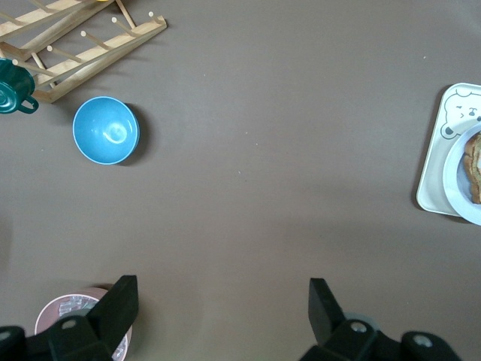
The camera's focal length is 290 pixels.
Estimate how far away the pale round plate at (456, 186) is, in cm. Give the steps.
True size ~ 16.8 cm
Edge pixels: (461, 134), (461, 216)
Apparent size = 216 - 134 = 82 px
Distance from the camera = focal length * true size / apparent size = 290 * 16.8 / 82 = 59.4 cm
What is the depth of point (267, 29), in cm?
59.5
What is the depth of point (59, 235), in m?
0.671
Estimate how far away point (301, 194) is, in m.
0.633
